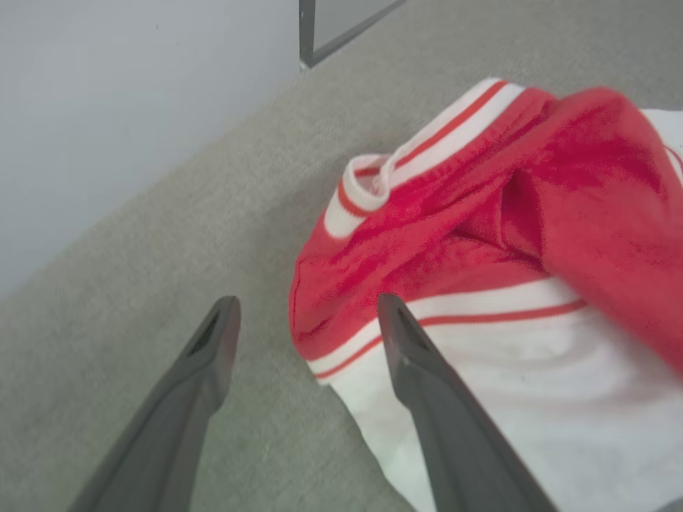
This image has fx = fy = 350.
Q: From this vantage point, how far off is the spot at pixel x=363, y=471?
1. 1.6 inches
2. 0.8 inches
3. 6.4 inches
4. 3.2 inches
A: 3
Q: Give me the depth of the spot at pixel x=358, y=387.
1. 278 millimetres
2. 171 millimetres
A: 2
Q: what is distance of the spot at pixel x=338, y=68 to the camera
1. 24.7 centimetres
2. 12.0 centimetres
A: 1
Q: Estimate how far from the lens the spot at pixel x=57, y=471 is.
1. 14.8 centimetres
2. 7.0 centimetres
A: 1
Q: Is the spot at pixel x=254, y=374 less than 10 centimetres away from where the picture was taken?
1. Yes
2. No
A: 2
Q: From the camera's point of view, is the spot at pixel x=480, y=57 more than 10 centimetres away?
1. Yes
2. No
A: 1
